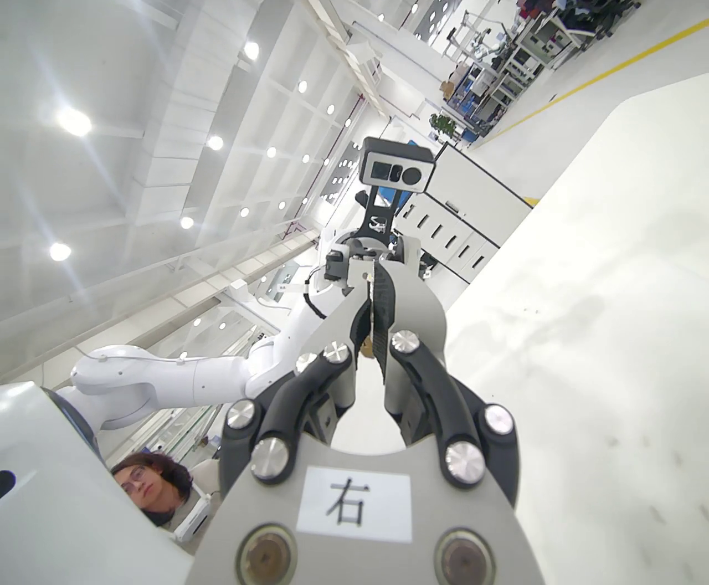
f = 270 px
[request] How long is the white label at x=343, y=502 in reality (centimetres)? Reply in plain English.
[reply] End to end, the white label at x=343, y=502 spans about 2.3 centimetres.
